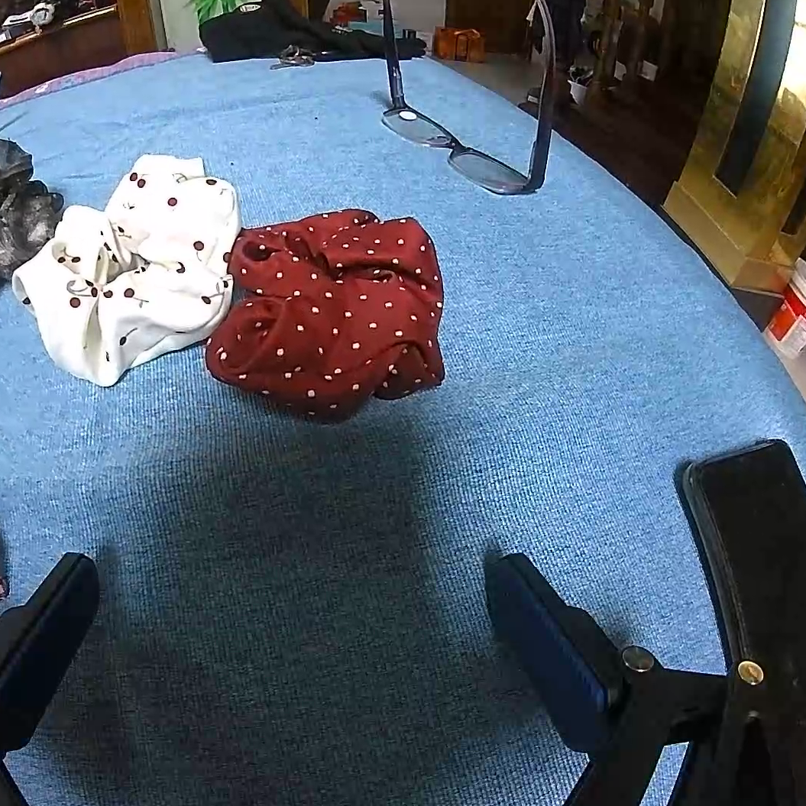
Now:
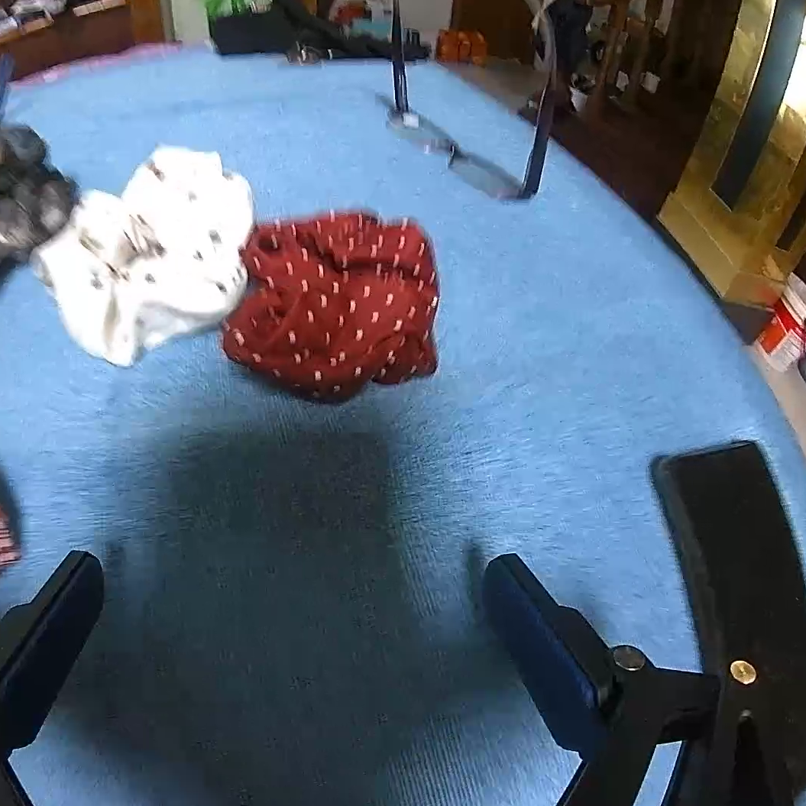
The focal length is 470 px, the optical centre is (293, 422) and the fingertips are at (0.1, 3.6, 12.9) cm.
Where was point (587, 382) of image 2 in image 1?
[604, 386]
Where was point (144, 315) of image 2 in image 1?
[127, 333]
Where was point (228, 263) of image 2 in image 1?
[212, 273]
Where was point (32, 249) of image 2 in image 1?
[16, 267]
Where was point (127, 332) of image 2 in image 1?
[108, 351]
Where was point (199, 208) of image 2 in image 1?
[181, 217]
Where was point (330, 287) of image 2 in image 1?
[323, 295]
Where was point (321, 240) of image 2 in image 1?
[314, 245]
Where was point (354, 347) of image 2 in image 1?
[351, 359]
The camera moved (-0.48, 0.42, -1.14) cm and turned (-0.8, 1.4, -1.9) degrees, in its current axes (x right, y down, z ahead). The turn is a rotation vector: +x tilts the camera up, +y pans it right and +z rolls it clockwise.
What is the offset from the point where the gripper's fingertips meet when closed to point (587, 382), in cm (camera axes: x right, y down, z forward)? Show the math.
In image 1: (604, 386)
Lens distortion: too large to triangulate
Estimated depth ≈ 15.8 cm
Right of the camera ≈ 11.6 cm
Down from the camera ≈ -1.6 cm
Offset = (right, down, depth) - fingertips = (11.6, -1.6, 15.8) - (0.1, 3.6, 12.9) = (11.5, -5.2, 2.9) cm
Between the fingers? no
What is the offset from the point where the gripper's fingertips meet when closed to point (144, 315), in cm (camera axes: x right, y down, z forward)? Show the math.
In image 1: (127, 333)
Lens distortion: small
Corrected for the turn = (127, 333) rotated by (0.8, -1.4, 1.9) degrees = (117, 320)
Parallax in x = 117 - 144 = -27 px
Pixels from centre = 117 - 293 = -176 px
Depth = (focal length · move right - pixels from centre · move ahead) / parallax = (470 · (-0.48) - (-176) · (-1.14)) / (-27) = (-225.6 - 200.64) / (-27) = -426.24 / (-27) = 15.8 cm
Right of the camera ≈ -5.3 cm
Down from the camera ≈ -3.8 cm
Offset = (right, down, depth) - fingertips = (-5.3, -3.8, 15.8) - (0.1, 3.6, 12.9) = (-5.4, -7.4, 2.9) cm
Between the fingers? no
